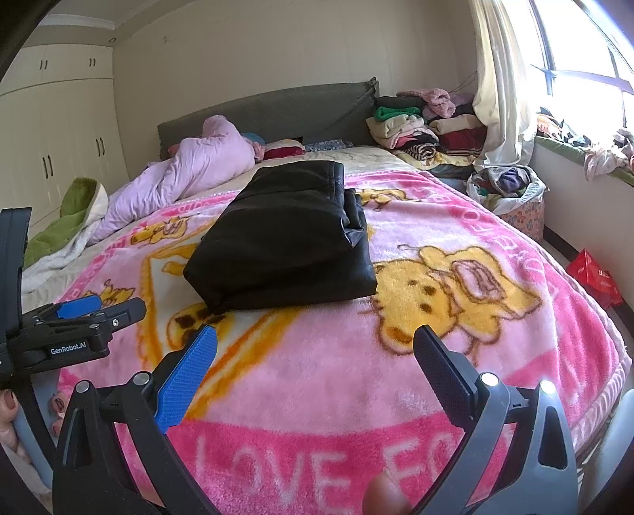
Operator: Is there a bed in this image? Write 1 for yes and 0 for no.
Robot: 1
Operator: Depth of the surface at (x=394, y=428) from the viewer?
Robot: 0.14 m
